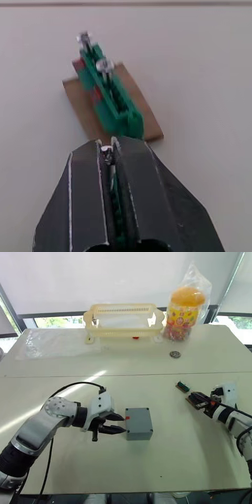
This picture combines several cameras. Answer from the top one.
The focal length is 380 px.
Q1. Camera-to-thin brown card @ (138,90) range?
[A] 0.07 m
[B] 0.14 m
A1. [B] 0.14 m

Q2. The thin brown card @ (138,90) from the small green circuit board @ (107,87), distance, in m? No need to be exact.
A2. 0.02 m

Q3. What's the z-distance of the small green circuit board @ (107,87) from the camera?
[A] 0.21 m
[B] 0.13 m
A3. [B] 0.13 m

Q4. closer to camera: the spot at pixel (187,234) or the spot at pixel (148,121)?
[A] the spot at pixel (148,121)
[B] the spot at pixel (187,234)
A4. [B] the spot at pixel (187,234)

Q5. Depth estimate for the spot at pixel (125,66), please.
[A] 0.25 m
[B] 0.41 m
[C] 0.16 m
[D] 0.10 m
A5. [C] 0.16 m

